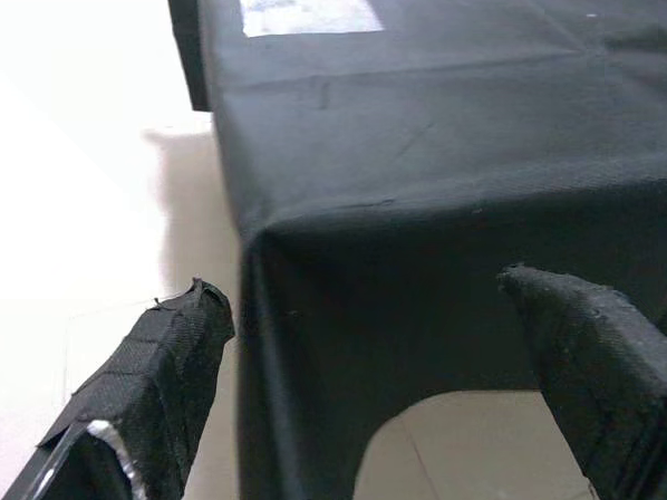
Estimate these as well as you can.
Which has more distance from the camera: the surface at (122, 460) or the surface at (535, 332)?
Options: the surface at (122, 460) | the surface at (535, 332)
the surface at (535, 332)

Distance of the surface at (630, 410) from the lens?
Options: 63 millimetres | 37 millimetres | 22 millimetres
63 millimetres

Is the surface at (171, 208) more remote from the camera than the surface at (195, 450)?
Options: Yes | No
Yes

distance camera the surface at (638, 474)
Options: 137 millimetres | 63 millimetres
63 millimetres

